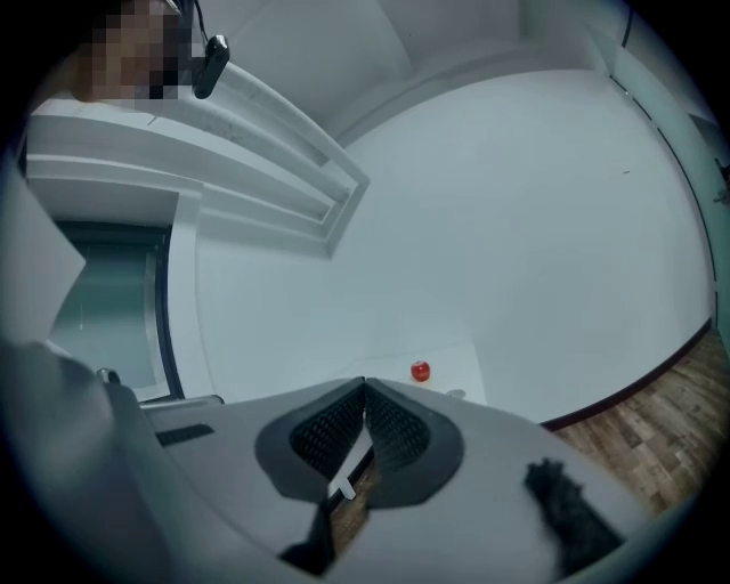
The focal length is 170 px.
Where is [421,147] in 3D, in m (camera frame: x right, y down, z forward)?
(0.386, -1.008, 0.979)

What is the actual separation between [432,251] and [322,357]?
0.942m

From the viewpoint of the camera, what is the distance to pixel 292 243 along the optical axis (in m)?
1.106

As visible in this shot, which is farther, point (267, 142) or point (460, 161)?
point (460, 161)

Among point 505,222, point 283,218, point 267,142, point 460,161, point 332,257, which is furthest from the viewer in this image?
point 332,257

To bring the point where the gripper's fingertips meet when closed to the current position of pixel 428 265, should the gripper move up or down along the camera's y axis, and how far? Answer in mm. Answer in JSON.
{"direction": "up", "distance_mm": 206}

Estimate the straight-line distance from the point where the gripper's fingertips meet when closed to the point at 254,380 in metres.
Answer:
0.809

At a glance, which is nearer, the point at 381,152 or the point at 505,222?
the point at 505,222

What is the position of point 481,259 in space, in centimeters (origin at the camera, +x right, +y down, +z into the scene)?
(63.2, -17.1, 83.6)

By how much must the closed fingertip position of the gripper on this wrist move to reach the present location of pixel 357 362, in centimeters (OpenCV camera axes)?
(-5.7, 46.0, 107.7)

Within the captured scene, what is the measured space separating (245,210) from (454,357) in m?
1.413

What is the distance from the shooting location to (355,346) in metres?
1.251

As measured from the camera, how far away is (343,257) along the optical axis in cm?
131.1

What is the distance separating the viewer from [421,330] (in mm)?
1013

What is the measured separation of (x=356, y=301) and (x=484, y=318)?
0.832m

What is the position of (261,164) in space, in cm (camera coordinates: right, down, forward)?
(-73.3, -88.3, 93.9)

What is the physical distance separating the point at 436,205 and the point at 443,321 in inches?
27.50

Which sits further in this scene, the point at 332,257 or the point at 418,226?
the point at 332,257

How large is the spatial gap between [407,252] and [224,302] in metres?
1.029

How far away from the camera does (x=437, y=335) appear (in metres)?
0.963

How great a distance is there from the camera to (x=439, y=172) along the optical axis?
3.051 ft

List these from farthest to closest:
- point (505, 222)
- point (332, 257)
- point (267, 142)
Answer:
point (332, 257)
point (505, 222)
point (267, 142)

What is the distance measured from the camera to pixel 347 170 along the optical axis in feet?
3.415

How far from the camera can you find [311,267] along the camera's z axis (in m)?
1.205

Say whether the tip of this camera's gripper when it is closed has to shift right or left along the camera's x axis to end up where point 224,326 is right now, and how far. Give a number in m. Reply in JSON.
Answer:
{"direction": "left", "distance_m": 0.607}

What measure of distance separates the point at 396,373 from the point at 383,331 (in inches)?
13.81

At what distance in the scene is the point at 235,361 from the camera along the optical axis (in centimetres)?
60.5
